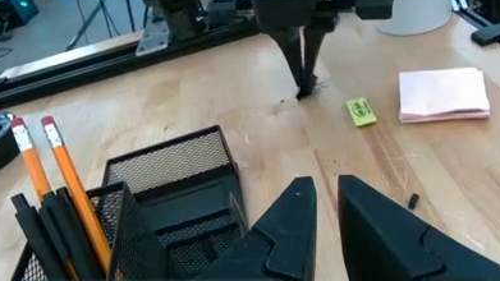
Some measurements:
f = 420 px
In a straight line, how far is the black organizer located at (168, 201) from the fingertips? (in mm) 292 mm
